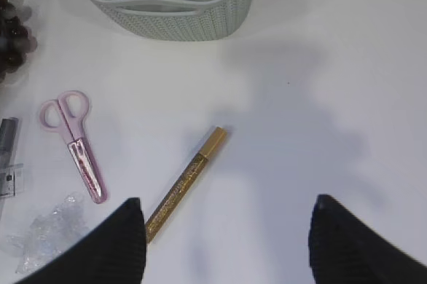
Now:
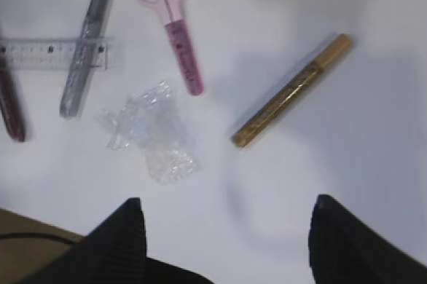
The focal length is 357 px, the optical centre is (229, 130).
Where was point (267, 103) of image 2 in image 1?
[166, 197]
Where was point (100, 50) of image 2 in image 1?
[8, 178]
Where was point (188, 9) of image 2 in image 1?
[87, 128]
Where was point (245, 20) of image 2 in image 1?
[138, 129]
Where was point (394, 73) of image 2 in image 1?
[267, 152]
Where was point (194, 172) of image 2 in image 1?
hidden
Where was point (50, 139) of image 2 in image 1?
out of view
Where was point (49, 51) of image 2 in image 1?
out of view
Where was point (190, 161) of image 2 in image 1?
hidden
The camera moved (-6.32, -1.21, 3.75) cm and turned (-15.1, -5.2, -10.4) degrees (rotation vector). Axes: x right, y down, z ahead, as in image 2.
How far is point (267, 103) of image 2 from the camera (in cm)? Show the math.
Same point in image 1: (166, 197)
Lens distortion: small
Without the rotation = (166, 197) rotated by (15.1, 5.2, 10.4) degrees = (197, 93)
Shift in x = 197 - 267 = -70 px
Pixels from centre = 197 - 229 = -32 px
Depth = (focal length · move right - pixels from centre · move ahead) / shift = (357 · (-6.32) - (-32) · 3.75) / (-70) = (-2256.24 - (-120)) / (-70) = -2136.24 / (-70) = 30.5 cm
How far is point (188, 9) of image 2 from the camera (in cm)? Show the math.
Same point in image 1: (87, 128)
Lens distortion: small
Without the rotation = (87, 128) rotated by (15.1, 5.2, 10.4) degrees = (129, 10)
Shift in x = 129 - 188 = -59 px
Pixels from centre = 129 - 229 = -100 px
Depth = (focal length · move right - pixels from centre · move ahead) / shift = (357 · (-6.32) - (-100) · 3.75) / (-59) = (-2256.24 - (-375)) / (-59) = -1881.24 / (-59) = 31.9 cm
